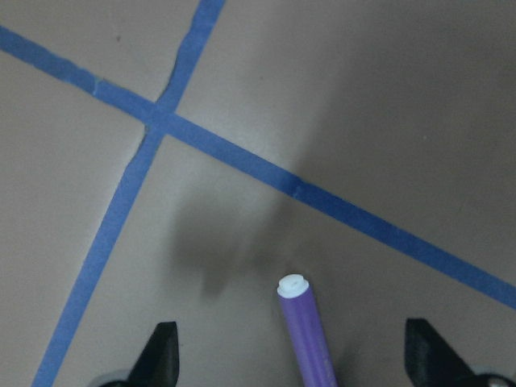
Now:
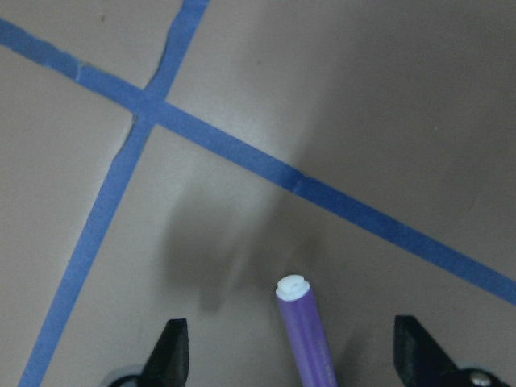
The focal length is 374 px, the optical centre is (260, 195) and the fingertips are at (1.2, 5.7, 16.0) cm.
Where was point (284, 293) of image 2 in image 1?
[285, 291]
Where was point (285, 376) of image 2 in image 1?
[286, 370]
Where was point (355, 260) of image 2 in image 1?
[351, 261]
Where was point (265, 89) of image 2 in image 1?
[267, 102]
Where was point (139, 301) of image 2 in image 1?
[148, 299]
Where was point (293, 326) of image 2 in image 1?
[293, 323]
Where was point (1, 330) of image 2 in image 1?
[19, 328]
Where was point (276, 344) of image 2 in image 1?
[277, 340]
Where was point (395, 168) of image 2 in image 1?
[389, 174]
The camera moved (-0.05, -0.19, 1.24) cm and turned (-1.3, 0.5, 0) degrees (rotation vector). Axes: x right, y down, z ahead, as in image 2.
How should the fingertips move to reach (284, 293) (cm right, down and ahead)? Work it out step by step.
Same point in image 1: (285, 291)
Lens distortion: small
Without the rotation = (285, 291) rotated by (1.3, -0.5, 0) degrees = (282, 282)
Shift in y = 282 - 293 = -11 px
Pixels from centre = 282 - 195 = 87 px
Depth = (focal length · move down - pixels from centre · move ahead) / shift = (374 · (-0.19) - 87 · 1.24) / (-11) = (-71.06 - 107.88) / (-11) = -178.94 / (-11) = 16.3 cm
Right of the camera = (x - centre x) · depth / focal length = (284 - 260) · 16.3 / 374 = 1.0 cm
Down from the camera = (y - centre y) · depth / focal length = (293 - 195) · 16.3 / 374 = 4.3 cm
Offset = (right, down, depth) - fingertips = (1.0, 4.3, 16.3) - (1.2, 5.7, 16.0) = (-0.2, -1.4, 0.3) cm
Is that point where the fingertips would close? maybe
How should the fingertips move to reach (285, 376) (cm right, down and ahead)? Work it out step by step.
Same point in image 1: (286, 370)
Lens distortion: small
Without the rotation = (286, 370) rotated by (1.3, -0.5, 0) degrees = (282, 360)
Shift in y = 360 - 376 = -16 px
Pixels from centre = 360 - 195 = 165 px
Depth = (focal length · move down - pixels from centre · move ahead) / shift = (374 · (-0.19) - 165 · 1.24) / (-16) = (-71.06 - 204.6) / (-16) = -275.66 / (-16) = 17.2 cm
Right of the camera = (x - centre x) · depth / focal length = (285 - 260) · 17.2 / 374 = 1.1 cm
Down from the camera = (y - centre y) · depth / focal length = (376 - 195) · 17.2 / 374 = 8.3 cm
Offset = (right, down, depth) - fingertips = (1.1, 8.3, 17.2) - (1.2, 5.7, 16.0) = (-0.1, 2.6, 1.2) cm
Is that point where the fingertips would close? no
